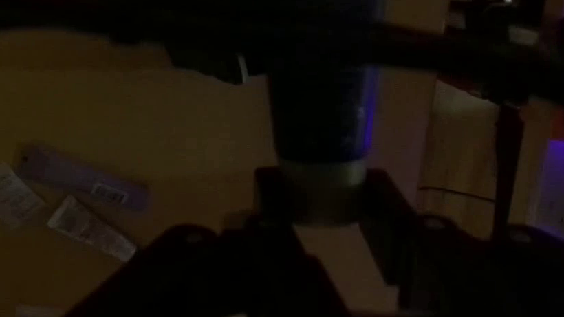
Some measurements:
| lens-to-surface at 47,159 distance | 37.1 cm. |
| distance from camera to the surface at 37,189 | 37.9 cm. |
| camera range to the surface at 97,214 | 40.2 cm. |
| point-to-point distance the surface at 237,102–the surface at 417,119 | 17.5 cm. |
